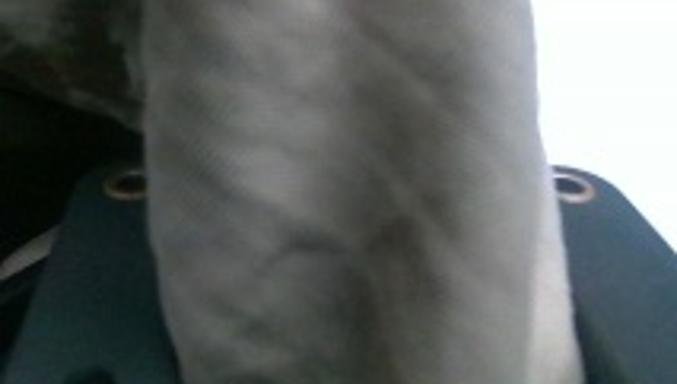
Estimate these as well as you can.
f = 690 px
Order point 640,90 and point 90,255 by distance to the camera: which is closest?
A: point 640,90 B: point 90,255
Answer:
B
Please report the distance between the lens and point 192,334.
A: 6.2 cm B: 10.9 cm
Answer:
A
From where this photo was taken, how far away is point 192,119?
A: 6.1 cm B: 8.8 cm
Answer:
A
